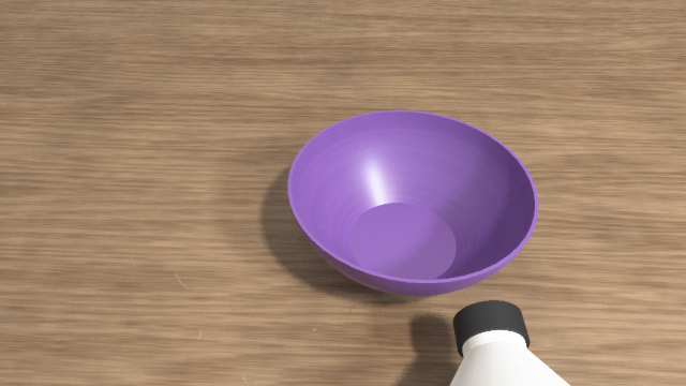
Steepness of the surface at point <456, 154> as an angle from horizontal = 61°
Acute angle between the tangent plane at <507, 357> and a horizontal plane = 33°
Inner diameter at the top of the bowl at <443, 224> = 125 mm
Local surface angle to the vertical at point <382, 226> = 90°
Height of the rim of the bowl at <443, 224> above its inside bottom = 48 mm
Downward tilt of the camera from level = 44°
